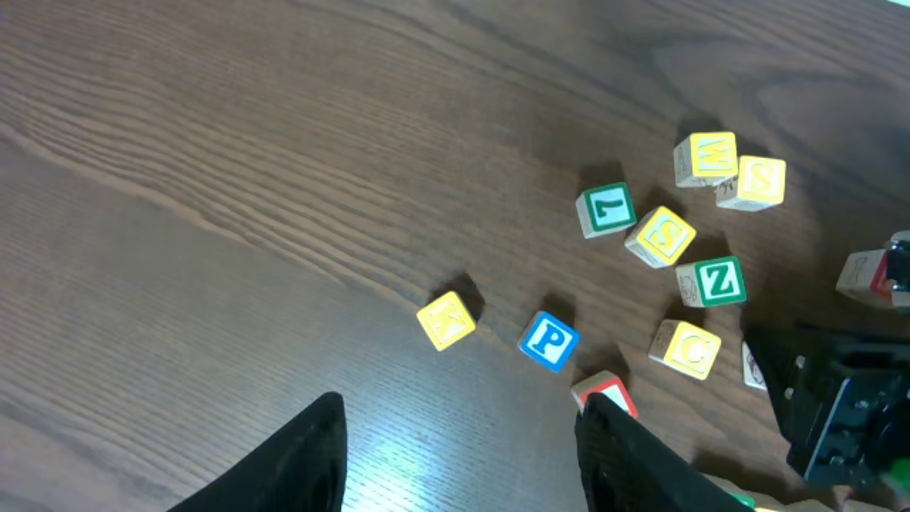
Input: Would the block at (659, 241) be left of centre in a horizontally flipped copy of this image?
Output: yes
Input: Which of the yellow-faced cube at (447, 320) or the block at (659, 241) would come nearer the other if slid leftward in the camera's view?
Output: the block
